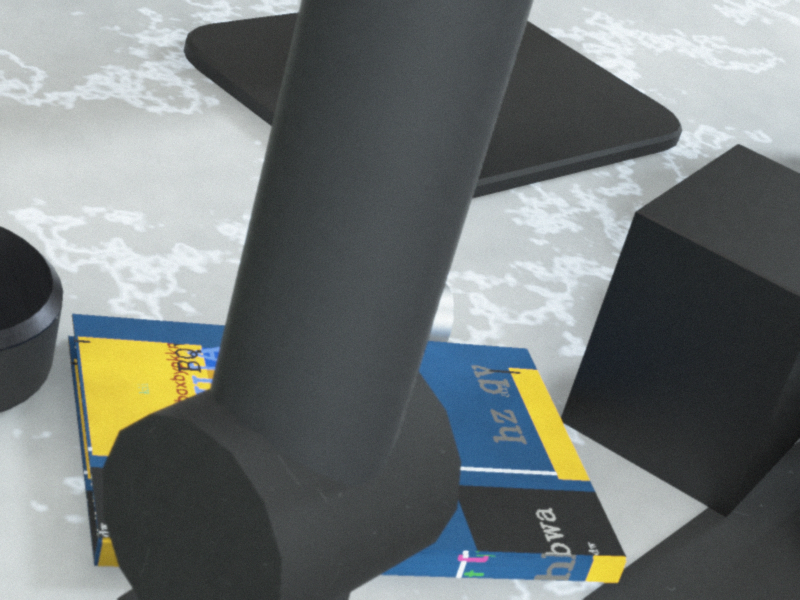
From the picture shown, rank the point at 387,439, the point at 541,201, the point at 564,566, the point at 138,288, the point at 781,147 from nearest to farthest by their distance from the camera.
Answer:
the point at 387,439
the point at 564,566
the point at 138,288
the point at 541,201
the point at 781,147

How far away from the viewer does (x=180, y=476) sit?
0.401 metres

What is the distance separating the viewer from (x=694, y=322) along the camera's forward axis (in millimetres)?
609

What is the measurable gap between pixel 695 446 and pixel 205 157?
0.857 ft

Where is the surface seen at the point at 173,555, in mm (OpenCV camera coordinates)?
(-53, 60, 411)

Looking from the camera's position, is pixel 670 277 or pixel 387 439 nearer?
pixel 387 439

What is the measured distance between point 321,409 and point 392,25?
0.305ft

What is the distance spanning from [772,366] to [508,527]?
0.354ft

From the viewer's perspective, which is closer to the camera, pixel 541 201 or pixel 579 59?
pixel 541 201

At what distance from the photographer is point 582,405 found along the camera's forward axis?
646 mm

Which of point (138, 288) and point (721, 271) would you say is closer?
point (721, 271)

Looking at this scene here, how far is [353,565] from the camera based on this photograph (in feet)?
1.343

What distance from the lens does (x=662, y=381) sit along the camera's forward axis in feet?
2.048

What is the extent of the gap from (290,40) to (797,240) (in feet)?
1.089

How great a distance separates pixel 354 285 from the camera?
0.371 metres

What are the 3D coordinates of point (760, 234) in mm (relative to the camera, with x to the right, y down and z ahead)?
(127, -23, 614)

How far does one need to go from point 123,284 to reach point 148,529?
259 millimetres

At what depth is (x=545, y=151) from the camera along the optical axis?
2.717 ft

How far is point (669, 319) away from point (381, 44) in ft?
0.965

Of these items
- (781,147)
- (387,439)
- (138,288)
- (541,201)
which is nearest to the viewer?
(387,439)

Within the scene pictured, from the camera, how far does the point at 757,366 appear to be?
60.1cm

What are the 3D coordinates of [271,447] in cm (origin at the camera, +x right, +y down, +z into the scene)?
(-2.9, 3.3, 39.5)

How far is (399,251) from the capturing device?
0.369 meters
